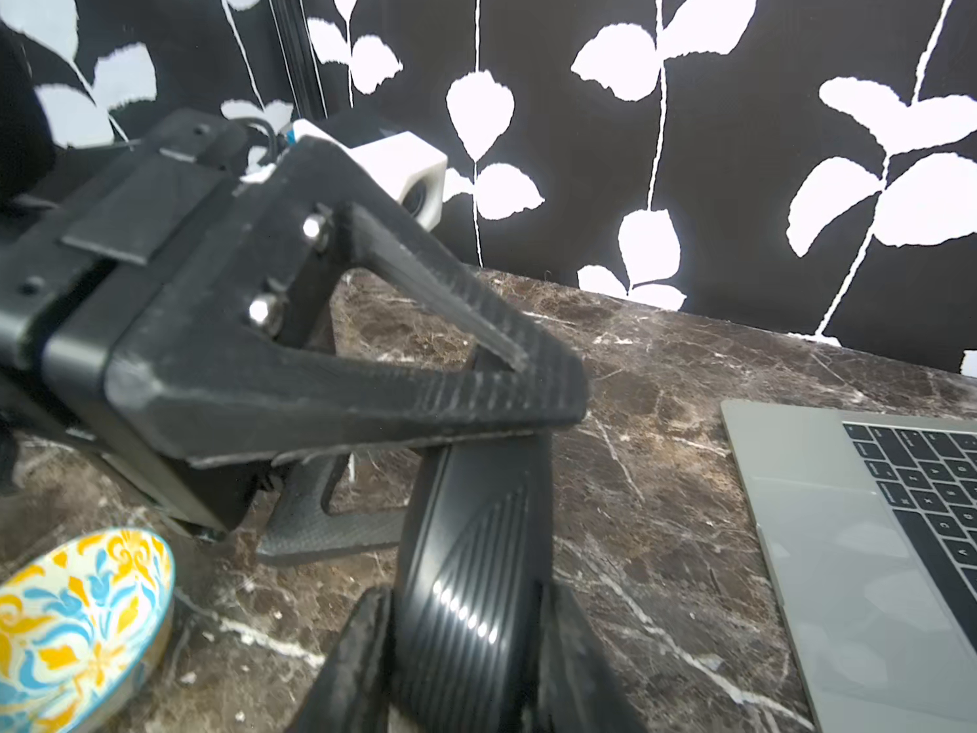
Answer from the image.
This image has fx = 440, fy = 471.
What direction, left or right, puts the gripper in line with the keyboard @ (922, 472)?

Right.

